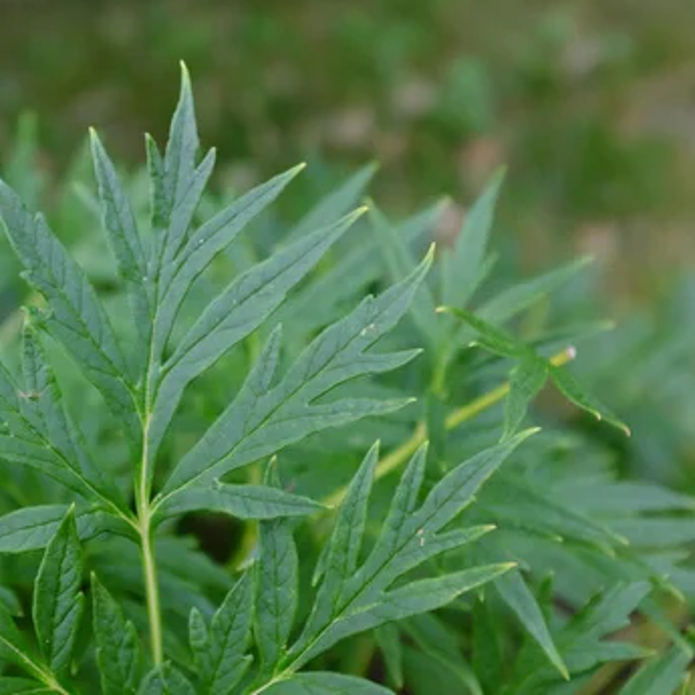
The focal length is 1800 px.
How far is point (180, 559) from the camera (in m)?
0.53
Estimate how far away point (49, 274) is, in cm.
45.8
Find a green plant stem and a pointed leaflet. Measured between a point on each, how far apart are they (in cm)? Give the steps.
Green plant stem: at (450, 426), depth ≈ 52.7 cm
Pointed leaflet: at (65, 299), depth ≈ 46.0 cm
Offset across the image ≈ 11.5 cm
Depth offset = 52.7 − 46.0 = 6.7 cm
Straight-line distance = √(offset across the image² + depth offset²) = √(11.5² + 6.7²) = 13.3 cm
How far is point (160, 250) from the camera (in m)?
0.47
